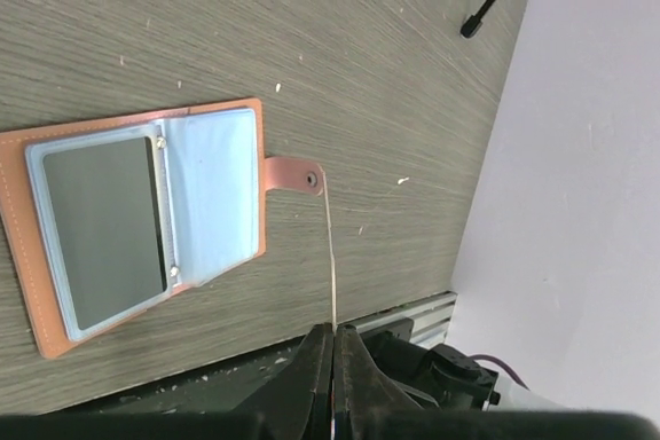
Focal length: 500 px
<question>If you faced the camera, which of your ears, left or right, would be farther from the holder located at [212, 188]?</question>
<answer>left</answer>
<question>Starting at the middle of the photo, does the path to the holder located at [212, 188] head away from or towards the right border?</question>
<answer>away from</answer>
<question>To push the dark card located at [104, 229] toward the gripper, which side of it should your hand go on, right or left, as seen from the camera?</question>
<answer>left</answer>
